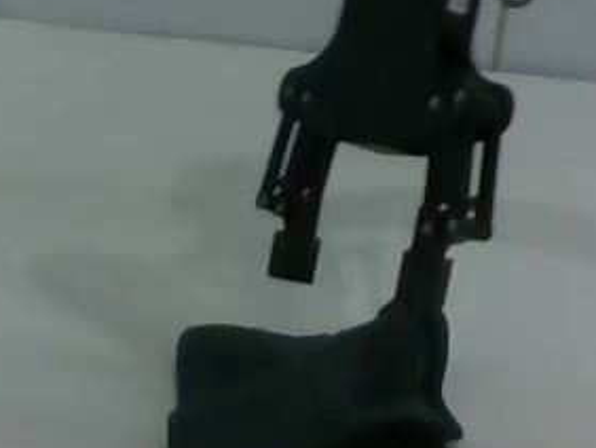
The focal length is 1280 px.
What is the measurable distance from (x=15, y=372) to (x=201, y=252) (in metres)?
0.140

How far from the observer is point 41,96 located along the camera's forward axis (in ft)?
2.647

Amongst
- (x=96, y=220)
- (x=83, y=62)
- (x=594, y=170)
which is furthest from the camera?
(x=83, y=62)

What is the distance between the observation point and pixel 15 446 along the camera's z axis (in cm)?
43.4

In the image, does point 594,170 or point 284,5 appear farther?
point 284,5

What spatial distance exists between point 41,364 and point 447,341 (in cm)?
15.4

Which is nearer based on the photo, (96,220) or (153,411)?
(153,411)

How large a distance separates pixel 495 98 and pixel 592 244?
20.8 cm

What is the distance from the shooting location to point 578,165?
0.754 metres

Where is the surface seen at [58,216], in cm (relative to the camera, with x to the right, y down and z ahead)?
(-11.8, -0.4, 62.7)

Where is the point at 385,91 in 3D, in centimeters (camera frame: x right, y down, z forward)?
(3.0, -4.5, 45.1)

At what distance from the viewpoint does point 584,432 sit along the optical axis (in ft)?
1.573

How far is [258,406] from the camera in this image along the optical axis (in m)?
0.444

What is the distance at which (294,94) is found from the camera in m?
0.471

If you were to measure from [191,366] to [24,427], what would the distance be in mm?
65

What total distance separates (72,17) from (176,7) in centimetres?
8.1

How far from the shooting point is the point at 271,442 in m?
0.424

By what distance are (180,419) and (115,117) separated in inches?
14.68

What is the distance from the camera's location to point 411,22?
44.7cm

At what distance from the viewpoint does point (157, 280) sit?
0.569 m

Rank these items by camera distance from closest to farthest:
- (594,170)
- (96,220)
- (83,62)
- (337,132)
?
(337,132), (96,220), (594,170), (83,62)

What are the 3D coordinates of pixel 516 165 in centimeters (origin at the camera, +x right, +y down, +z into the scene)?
(12.2, -3.2, 74.7)
